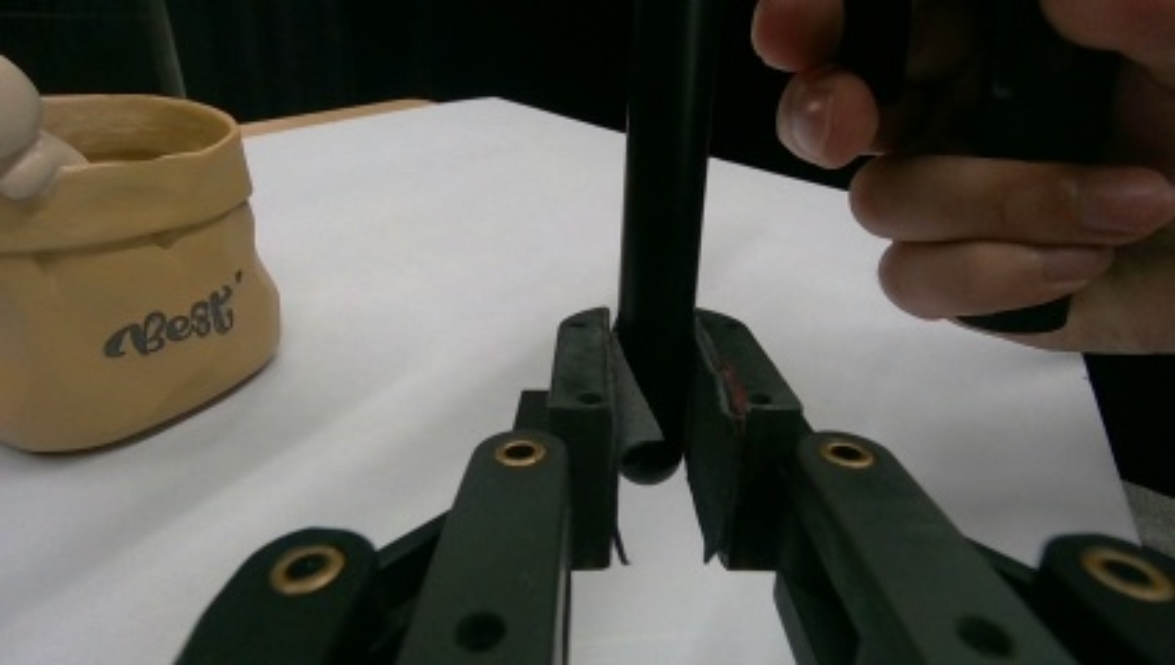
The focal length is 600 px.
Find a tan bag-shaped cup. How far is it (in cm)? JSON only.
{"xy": [123, 278], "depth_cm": 14.7}
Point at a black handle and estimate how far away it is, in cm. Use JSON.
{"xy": [666, 209], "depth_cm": 7.6}
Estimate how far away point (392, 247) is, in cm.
29.1
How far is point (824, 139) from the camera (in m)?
0.116
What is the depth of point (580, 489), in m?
0.073
